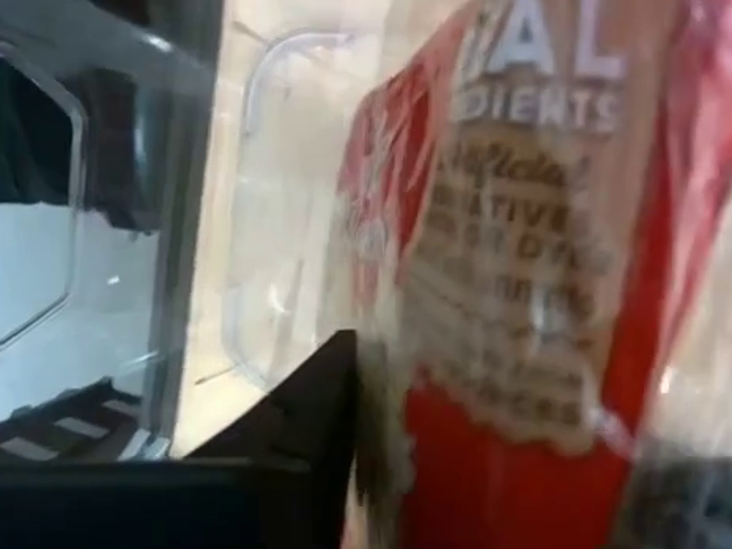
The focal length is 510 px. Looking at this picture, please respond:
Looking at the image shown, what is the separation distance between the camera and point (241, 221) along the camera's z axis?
0.21m

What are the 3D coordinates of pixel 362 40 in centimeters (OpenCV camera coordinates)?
(-0.1, -8.5, 18.6)

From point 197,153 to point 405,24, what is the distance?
0.10 m

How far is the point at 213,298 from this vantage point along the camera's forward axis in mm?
219

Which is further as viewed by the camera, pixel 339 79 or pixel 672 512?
pixel 339 79

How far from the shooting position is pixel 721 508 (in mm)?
37

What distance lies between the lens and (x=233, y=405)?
22.2cm

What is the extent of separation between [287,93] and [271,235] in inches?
2.18

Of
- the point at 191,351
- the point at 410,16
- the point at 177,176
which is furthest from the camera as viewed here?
the point at 191,351

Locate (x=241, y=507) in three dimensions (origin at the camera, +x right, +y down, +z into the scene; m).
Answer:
(-0.009, 0.016, 0.036)

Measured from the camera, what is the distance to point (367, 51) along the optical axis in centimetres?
18.6

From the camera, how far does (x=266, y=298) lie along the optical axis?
21.1 centimetres

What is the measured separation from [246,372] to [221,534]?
187 millimetres

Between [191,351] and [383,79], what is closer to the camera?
[383,79]

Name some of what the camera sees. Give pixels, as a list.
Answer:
- food packet (540, 260)

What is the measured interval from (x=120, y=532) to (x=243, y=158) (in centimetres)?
18.5

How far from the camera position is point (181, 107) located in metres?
0.20

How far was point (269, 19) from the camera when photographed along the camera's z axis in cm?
19.8
